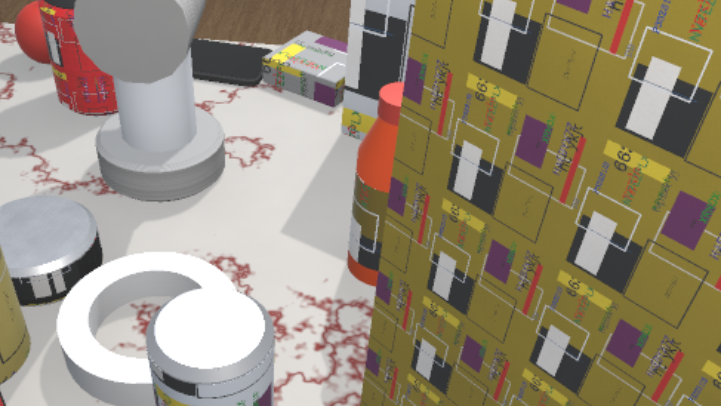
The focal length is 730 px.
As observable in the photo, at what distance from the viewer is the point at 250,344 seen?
287 mm

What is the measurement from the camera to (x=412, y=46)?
0.880ft

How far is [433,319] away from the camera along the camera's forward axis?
0.320 meters

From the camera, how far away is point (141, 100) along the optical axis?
534 millimetres

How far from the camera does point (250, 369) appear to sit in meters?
0.282

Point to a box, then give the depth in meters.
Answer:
(310, 67), 0.705 meters

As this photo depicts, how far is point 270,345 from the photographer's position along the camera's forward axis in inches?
11.50

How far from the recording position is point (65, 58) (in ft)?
2.041

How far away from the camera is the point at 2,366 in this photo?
0.405 meters
